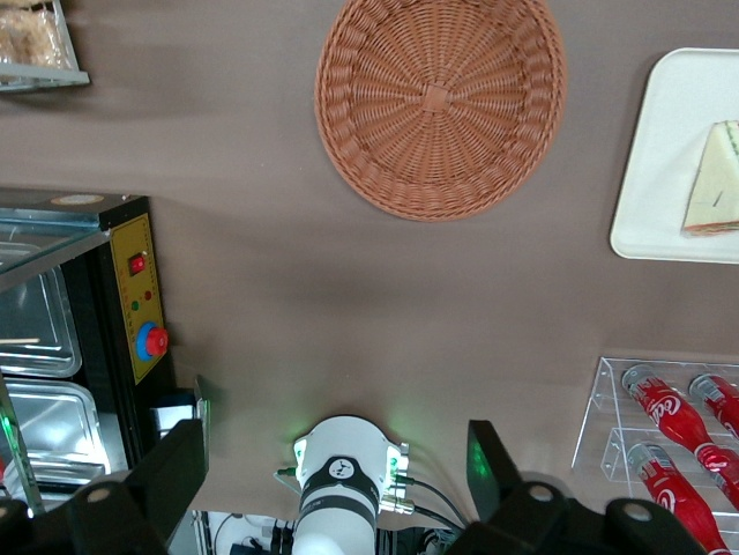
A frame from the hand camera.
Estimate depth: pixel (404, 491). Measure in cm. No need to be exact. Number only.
81
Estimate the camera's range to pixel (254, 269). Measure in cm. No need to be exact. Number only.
68
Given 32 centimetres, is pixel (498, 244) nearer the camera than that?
no
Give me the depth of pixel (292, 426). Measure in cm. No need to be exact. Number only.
79
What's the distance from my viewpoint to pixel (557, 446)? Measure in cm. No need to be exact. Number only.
78
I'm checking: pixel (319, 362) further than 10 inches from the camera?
yes
